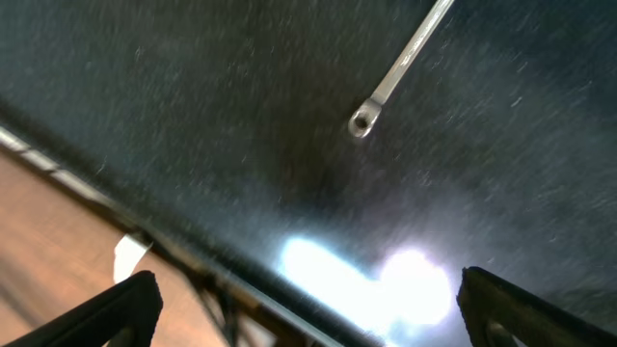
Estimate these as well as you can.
sensor-to-pixel 244,262 distance: 254 mm
camera range to pixel 362,216: 246 mm
spatial distance pixel 449,271 to pixel 244,262: 161 mm
distance from camera to pixel 99,94: 270 mm
depth at pixel 312,176: 251 mm
distance pixel 99,94 to pixel 362,216: 246 mm
pixel 120,191 to pixel 37,155 straight line: 86 mm
